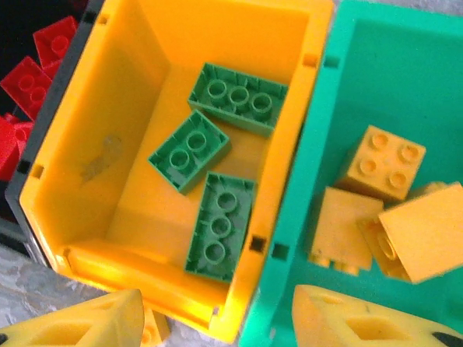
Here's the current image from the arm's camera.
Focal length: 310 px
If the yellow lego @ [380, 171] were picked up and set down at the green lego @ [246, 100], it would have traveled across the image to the left.
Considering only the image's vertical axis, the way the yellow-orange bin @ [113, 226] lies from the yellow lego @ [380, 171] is down.
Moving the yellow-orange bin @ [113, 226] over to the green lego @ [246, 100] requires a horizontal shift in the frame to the right.
